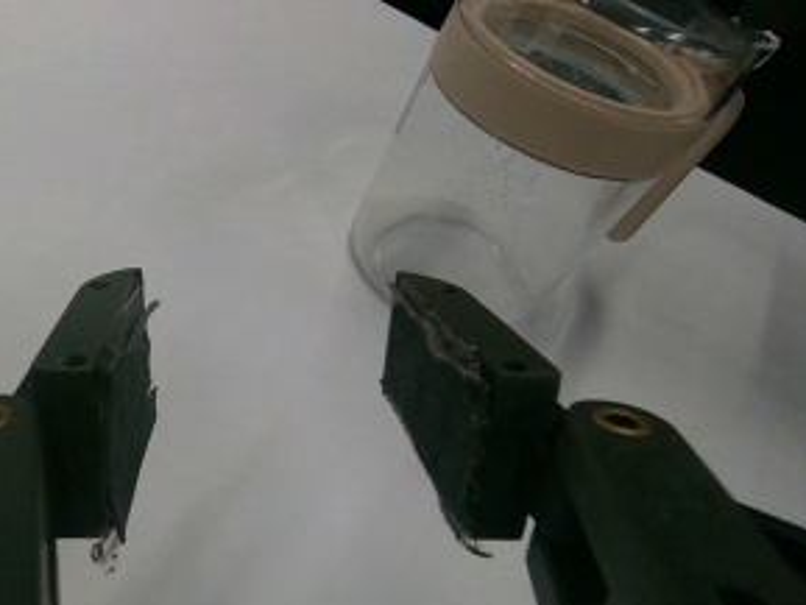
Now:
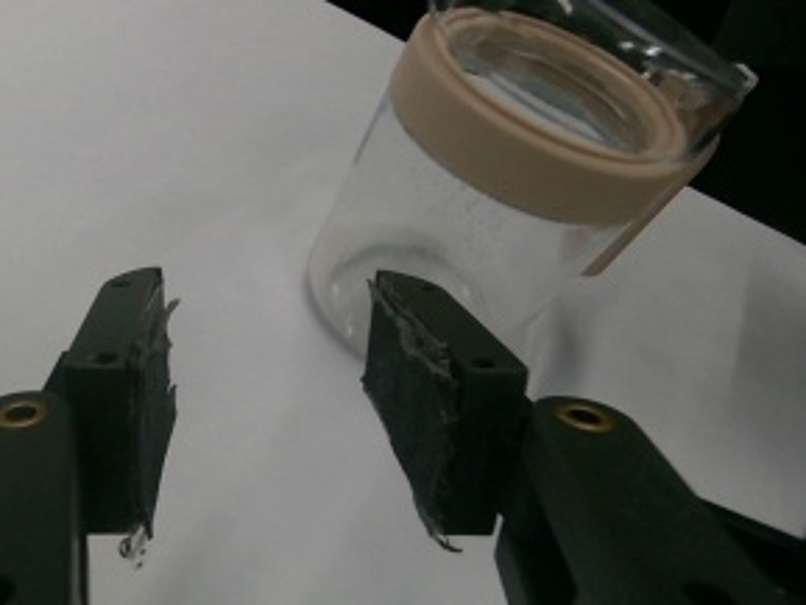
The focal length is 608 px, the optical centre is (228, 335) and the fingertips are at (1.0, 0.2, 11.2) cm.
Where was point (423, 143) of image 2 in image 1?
[462, 107]
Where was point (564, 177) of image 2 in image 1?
[596, 129]
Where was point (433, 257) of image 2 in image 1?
[467, 224]
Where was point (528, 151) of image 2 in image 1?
[561, 109]
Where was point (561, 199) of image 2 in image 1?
[592, 154]
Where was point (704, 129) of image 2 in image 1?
[724, 89]
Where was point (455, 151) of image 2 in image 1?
[493, 112]
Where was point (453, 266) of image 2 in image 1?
[485, 230]
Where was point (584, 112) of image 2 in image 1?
[610, 79]
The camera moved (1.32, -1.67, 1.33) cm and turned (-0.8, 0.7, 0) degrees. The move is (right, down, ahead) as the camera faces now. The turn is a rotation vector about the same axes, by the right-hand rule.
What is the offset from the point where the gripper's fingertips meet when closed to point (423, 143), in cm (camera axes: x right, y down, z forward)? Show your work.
Match in image 1: (462, 107)
Lens distortion: small
Corrected for the turn = (462, 107) rotated by (0.8, -0.7, 0) degrees = (455, 98)
Disparity in y = 98 − 143 = -45 px
Pixels from centre = 98 − 335 = -237 px
Depth = (focal length × move down − pixels from centre × move ahead) / disparity = (608 × (-1.67) − (-237) × 1.33) / (-45) = (-1015.36 − (-315.21)) / (-45) = -700.15 / (-45) = 15.6 cm
Right of the camera = (x − centre x) × depth / focal length = (423 − 228) × 15.6 / 608 = 5.0 cm
Down from the camera = (y − centre y) × depth / focal length = (143 − 335) × 15.6 / 608 = -4.9 cm
Offset = (right, down, depth) − fingertips = (5.0, -4.9, 15.6) − (1.0, 0.2, 11.2) = (4.0, -5.1, 4.4) cm
Is that point where the fingertips would close? no
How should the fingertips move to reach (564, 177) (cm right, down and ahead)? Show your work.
Match in image 1: (596, 129)
Lens distortion: small
Corrected for the turn = (596, 129) rotated by (0.8, -0.7, 0) degrees = (588, 121)
Disparity in y = 121 − 177 = -56 px
Pixels from centre = 121 − 335 = -214 px
Depth = (focal length × move down − pixels from centre × move ahead) / disparity = (608 × (-1.67) − (-214) × 1.33) / (-56) = (-1015.36 − (-284.62)) / (-56) = -730.74 / (-56) = 13.0 cm
Right of the camera = (x − centre x) × depth / focal length = (564 − 228) × 13.0 / 608 = 7.2 cm
Down from the camera = (y − centre y) × depth / focal length = (177 − 335) × 13.0 / 608 = -3.4 cm
Offset = (right, down, depth) − fingertips = (7.2, -3.4, 13.0) − (1.0, 0.2, 11.2) = (6.2, -3.6, 1.8) cm
Is that point where the fingertips would close? no
